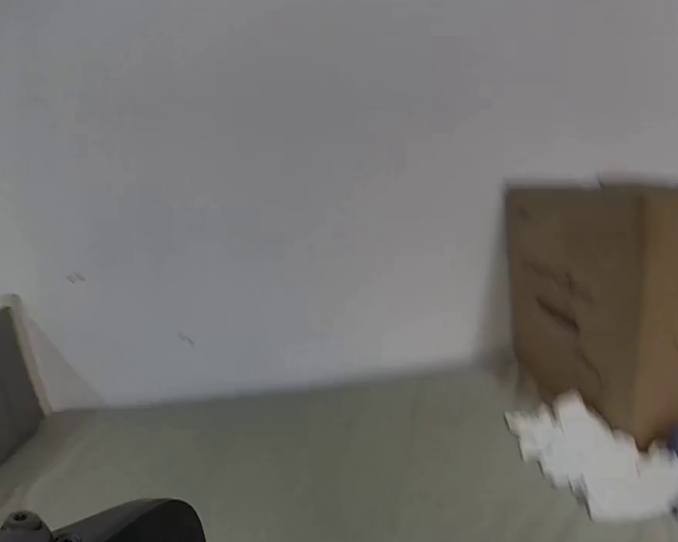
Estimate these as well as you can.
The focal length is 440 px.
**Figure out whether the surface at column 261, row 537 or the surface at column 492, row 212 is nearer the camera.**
The surface at column 261, row 537

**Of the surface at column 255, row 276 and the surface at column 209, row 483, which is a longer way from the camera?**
The surface at column 255, row 276

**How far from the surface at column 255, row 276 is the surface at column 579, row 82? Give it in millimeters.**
1045 mm

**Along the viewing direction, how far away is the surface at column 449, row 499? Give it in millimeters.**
635 mm

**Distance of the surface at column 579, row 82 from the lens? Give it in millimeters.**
1023 mm

